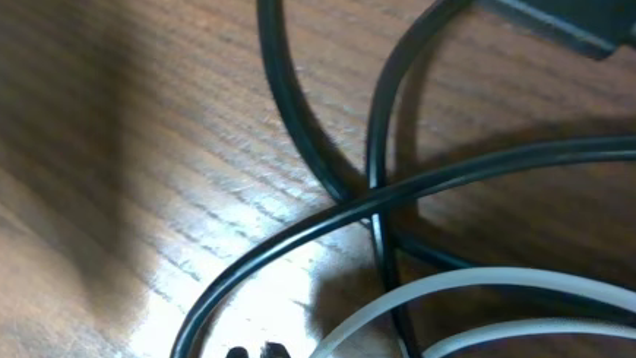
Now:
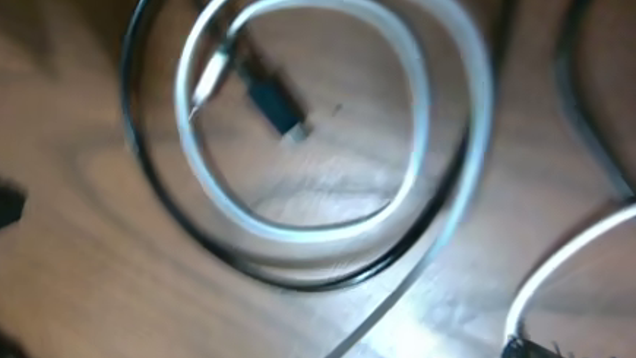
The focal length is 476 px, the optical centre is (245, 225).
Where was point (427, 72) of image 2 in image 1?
out of view
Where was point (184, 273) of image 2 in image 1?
out of view
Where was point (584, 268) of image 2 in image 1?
out of view
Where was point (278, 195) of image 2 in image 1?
out of view
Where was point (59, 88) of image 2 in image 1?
[56, 265]
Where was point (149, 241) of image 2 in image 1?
out of view
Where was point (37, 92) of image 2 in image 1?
[14, 255]
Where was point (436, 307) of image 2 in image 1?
out of view
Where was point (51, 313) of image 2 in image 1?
out of view
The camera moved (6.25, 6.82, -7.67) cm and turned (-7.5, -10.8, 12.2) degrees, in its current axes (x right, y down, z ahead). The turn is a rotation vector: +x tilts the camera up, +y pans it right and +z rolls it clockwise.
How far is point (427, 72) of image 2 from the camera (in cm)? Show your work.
In image 1: out of view, so can't triangulate
Depth by eye ≈ 14.6 cm
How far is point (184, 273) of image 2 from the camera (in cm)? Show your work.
In image 1: out of view, so can't triangulate
Depth by eye ≈ 22.6 cm
